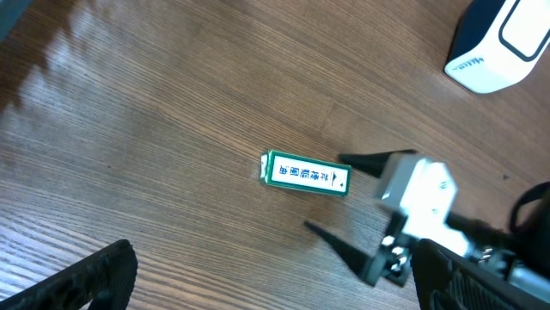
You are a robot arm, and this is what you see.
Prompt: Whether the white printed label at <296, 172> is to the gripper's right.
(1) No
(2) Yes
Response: (2)

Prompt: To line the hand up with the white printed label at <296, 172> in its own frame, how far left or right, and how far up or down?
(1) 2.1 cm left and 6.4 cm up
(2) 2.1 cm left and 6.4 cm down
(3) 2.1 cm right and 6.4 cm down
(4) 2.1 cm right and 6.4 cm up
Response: (3)

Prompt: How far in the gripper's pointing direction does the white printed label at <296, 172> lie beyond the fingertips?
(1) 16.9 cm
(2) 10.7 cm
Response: (1)

